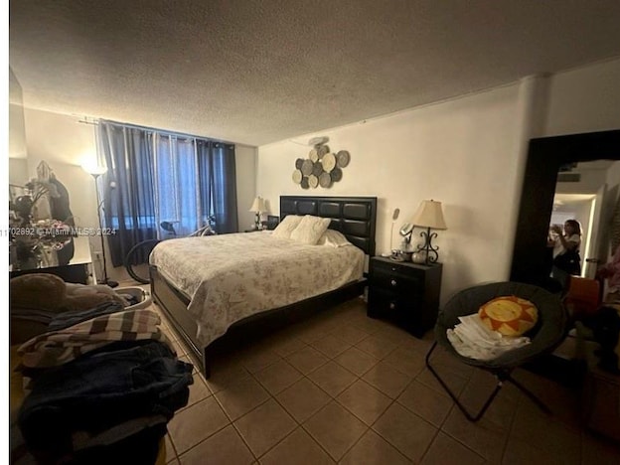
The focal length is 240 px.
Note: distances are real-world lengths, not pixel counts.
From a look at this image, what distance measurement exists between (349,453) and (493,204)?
2.25 m

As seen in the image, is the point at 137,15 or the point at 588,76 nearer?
the point at 137,15

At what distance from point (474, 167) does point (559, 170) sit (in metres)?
0.59

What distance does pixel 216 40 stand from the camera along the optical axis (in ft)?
5.23

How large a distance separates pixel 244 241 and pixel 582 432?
10.4 ft

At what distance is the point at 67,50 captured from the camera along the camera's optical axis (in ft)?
5.60

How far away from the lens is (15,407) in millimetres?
610

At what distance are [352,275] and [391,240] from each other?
2.13 ft

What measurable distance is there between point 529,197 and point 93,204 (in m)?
5.08

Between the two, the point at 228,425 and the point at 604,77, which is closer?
the point at 228,425

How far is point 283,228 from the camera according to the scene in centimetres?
357

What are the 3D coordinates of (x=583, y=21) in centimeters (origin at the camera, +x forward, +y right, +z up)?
(137, 154, 119)

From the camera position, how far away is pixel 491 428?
1.44 meters

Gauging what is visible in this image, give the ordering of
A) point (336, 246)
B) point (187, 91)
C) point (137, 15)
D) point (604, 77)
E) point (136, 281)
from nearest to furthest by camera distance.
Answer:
point (137, 15)
point (604, 77)
point (187, 91)
point (336, 246)
point (136, 281)

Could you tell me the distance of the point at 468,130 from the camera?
2336 mm

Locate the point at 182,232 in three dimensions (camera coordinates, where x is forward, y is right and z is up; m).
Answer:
(4.28, -2.23, -0.01)

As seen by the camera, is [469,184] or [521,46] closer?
[521,46]

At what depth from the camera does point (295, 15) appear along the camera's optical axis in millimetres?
1365

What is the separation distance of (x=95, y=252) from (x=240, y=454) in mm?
3615

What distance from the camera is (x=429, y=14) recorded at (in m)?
1.33

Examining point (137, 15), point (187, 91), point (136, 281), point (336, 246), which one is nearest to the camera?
point (137, 15)

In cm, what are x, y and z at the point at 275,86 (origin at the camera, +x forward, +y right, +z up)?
(224, -31, 134)

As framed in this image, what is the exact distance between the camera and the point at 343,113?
2927 millimetres
